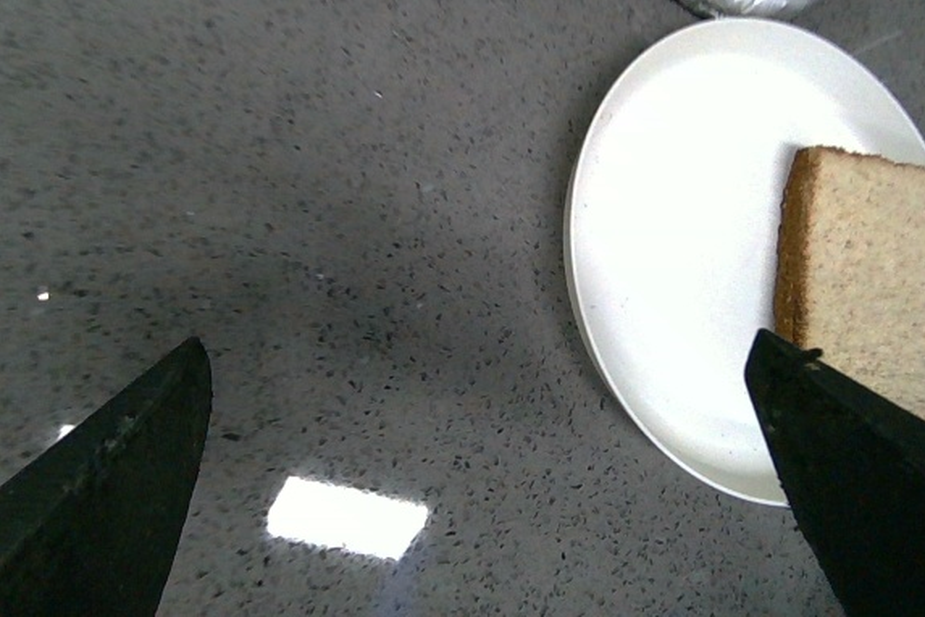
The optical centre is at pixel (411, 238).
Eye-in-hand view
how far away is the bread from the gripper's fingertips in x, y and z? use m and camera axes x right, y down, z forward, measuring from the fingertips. (0.163, 0.000, 0.149)
